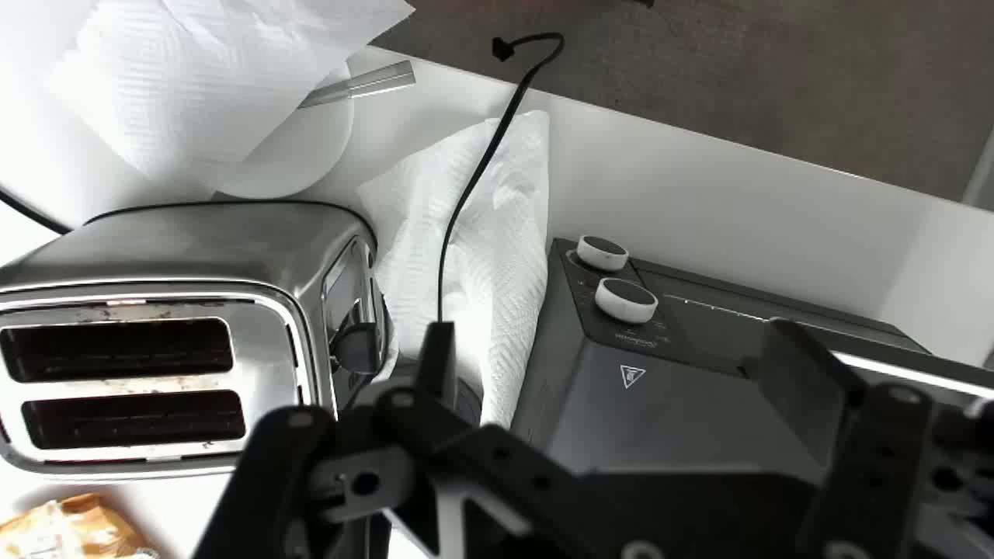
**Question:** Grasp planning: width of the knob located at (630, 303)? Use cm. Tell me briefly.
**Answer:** 4.1 cm, roughly.

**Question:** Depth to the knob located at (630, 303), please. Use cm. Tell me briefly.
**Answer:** About 38.2 cm from the camera.

